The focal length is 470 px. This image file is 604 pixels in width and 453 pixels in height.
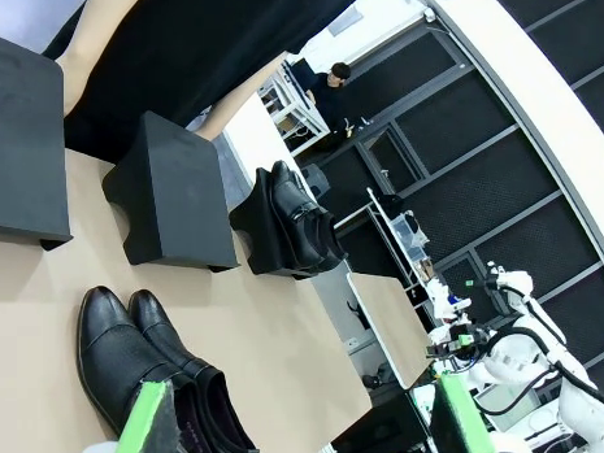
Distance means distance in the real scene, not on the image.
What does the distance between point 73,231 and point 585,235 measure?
14.193 feet

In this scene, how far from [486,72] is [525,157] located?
96.3 centimetres

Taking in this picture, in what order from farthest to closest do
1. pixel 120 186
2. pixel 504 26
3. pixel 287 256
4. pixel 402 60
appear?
pixel 402 60 → pixel 504 26 → pixel 287 256 → pixel 120 186

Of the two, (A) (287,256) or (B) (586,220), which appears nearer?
(A) (287,256)

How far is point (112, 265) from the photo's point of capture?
0.634m

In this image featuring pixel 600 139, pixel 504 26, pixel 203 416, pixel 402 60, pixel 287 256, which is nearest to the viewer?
pixel 203 416

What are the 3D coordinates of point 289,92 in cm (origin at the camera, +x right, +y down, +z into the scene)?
(-11.5, -117.9, 404.1)

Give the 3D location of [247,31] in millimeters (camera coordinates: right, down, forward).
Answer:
(-94, -338, 767)

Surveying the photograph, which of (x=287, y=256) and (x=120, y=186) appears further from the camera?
(x=287, y=256)

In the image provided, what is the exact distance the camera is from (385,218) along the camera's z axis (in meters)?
4.469

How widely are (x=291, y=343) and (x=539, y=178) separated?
12.817 feet

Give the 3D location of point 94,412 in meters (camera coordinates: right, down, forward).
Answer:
(-0.232, 0.203, 0.460)

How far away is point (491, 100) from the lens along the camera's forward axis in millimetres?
4365

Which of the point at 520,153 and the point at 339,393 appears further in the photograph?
the point at 520,153

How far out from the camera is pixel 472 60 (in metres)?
4.473

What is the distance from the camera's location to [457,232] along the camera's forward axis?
4464 millimetres

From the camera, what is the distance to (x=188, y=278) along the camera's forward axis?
78.7cm

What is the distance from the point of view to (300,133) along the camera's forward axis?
15.471ft

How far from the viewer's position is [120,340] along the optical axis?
500 millimetres

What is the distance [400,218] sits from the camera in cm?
439.9

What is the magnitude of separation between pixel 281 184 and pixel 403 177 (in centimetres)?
387.2

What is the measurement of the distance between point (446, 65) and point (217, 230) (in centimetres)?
448.3

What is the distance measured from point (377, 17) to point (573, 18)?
211.0 cm
